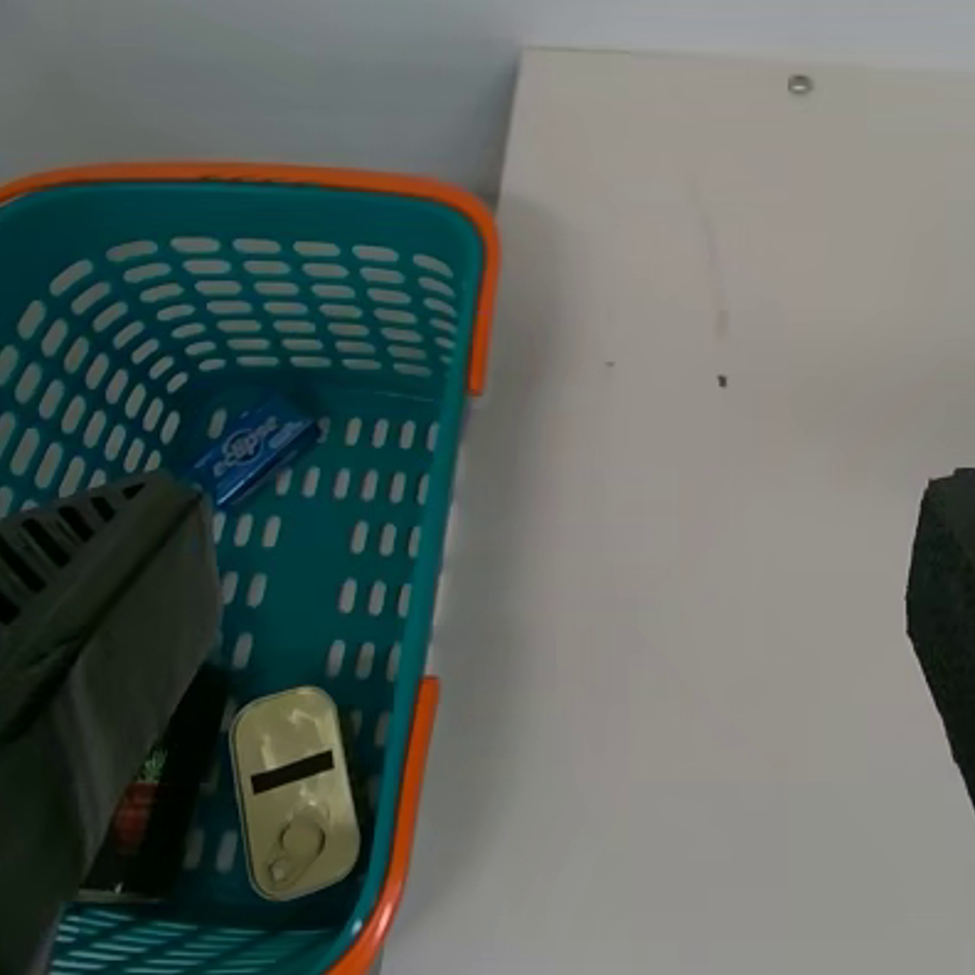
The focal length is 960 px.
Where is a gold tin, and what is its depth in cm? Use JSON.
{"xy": [299, 796], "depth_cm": 48.8}
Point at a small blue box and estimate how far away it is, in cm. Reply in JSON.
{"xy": [252, 449], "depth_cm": 60.2}
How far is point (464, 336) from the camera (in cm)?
42.7
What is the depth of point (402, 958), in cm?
37.8
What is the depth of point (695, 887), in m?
0.39
